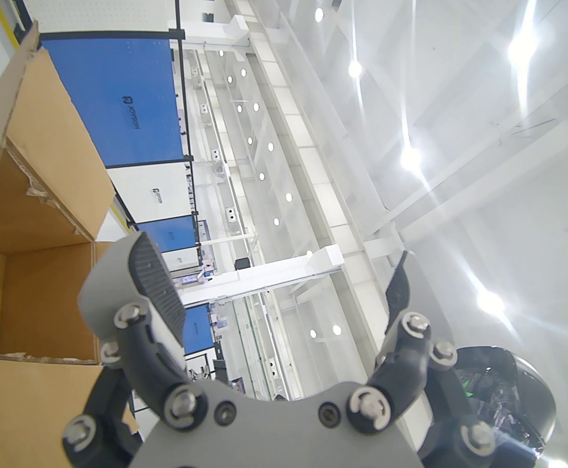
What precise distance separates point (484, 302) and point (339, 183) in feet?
11.16

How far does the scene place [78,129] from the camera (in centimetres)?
36.7

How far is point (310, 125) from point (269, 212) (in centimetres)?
255.8

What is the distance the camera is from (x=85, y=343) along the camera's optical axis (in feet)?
1.27

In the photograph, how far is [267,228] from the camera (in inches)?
286.20

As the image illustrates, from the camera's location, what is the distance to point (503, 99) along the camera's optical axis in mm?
3057

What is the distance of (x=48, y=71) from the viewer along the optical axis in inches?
11.34

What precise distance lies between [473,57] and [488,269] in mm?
2917

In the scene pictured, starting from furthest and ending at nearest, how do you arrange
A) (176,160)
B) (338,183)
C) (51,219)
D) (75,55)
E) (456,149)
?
1. (338,183)
2. (456,149)
3. (176,160)
4. (75,55)
5. (51,219)

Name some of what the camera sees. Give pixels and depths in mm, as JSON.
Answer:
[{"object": "box", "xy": [48, 189], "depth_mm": 328}]

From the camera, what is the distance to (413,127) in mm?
4211

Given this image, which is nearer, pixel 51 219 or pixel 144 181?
pixel 51 219

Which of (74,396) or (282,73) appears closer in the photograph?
(74,396)

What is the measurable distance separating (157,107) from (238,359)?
660.9 centimetres

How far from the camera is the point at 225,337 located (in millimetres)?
7042

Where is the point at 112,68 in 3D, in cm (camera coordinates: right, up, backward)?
(-141.6, 136.9, -193.4)

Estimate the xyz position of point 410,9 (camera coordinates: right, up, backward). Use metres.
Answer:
(1.895, 3.379, -3.575)

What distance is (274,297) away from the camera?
7.21m
